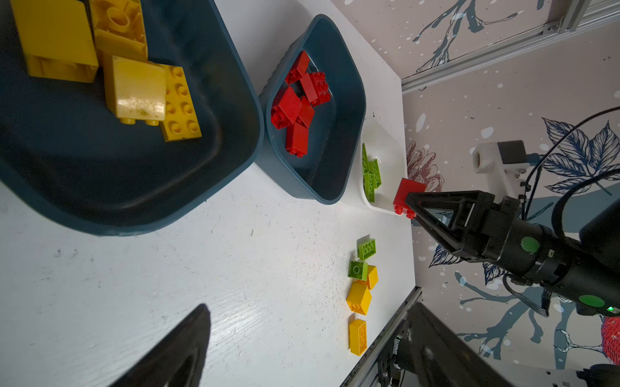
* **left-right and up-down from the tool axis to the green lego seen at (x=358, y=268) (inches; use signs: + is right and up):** (+4.0, -9.4)
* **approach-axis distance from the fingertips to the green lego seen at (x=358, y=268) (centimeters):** 25.8
